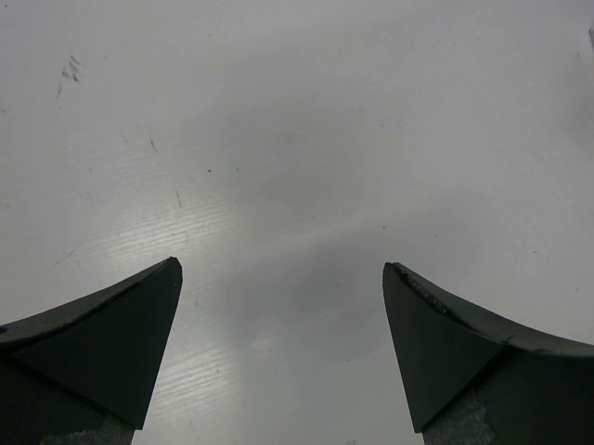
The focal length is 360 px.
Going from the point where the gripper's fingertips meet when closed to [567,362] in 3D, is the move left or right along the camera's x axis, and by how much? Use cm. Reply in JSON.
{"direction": "right", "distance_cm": 4.3}

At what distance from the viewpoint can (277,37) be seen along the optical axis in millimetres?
382

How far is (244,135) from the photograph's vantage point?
370 millimetres

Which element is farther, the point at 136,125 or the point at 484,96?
the point at 484,96

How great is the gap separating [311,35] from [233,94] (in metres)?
0.108

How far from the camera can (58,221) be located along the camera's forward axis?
13.32 inches

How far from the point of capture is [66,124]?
0.345m

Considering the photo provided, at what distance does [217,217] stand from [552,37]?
0.451 m

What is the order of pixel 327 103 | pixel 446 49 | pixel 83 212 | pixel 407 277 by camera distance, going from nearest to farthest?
pixel 407 277 → pixel 83 212 → pixel 327 103 → pixel 446 49

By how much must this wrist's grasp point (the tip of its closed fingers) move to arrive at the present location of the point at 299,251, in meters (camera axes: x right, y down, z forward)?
(0.010, 0.010, 0.222)

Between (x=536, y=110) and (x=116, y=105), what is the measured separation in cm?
46.6

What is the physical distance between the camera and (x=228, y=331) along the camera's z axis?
1.167ft

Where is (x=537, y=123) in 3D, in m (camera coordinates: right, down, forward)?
(0.285, -0.119, 0.423)

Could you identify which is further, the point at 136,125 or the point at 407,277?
the point at 136,125

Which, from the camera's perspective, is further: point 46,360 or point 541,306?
point 541,306

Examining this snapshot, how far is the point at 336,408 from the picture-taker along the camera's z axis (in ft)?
1.202

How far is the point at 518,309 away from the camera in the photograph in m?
0.403

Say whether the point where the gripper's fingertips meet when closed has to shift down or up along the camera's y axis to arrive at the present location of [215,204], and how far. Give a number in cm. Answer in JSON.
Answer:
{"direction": "up", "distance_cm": 3.8}

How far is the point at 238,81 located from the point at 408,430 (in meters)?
0.404

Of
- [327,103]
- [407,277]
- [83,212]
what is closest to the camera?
[407,277]

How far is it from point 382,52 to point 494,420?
0.405 metres

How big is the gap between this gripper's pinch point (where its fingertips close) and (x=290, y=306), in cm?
22.6

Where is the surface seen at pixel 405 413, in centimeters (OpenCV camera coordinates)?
(11.4, 19.7, 37.6)

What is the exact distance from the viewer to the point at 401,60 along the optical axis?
1.318 feet

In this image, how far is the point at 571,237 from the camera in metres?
0.419

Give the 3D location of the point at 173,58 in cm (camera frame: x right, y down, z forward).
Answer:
(-12.4, -16.8, 36.4)

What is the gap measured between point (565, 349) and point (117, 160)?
1.216 feet
